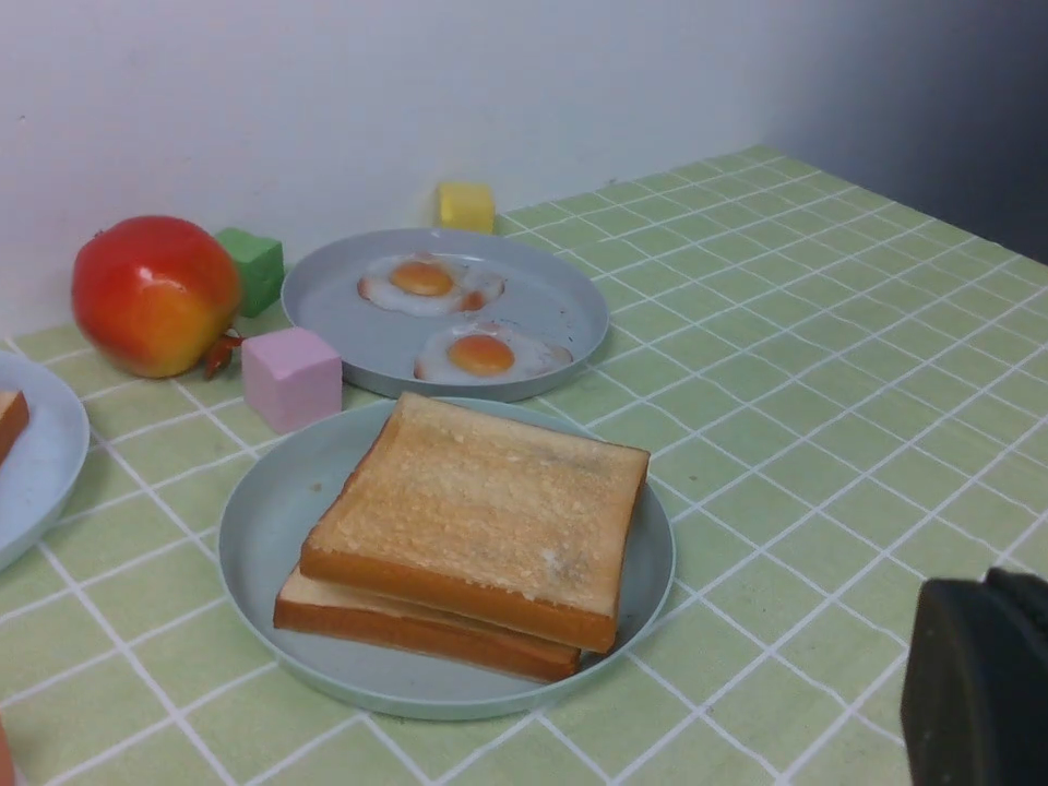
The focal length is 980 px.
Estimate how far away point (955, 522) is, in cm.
49.9
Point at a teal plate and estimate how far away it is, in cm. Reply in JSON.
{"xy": [386, 680], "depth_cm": 35.9}
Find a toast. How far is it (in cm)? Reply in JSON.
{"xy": [474, 525], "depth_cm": 37.0}
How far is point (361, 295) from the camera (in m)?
0.593
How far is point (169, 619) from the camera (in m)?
0.371
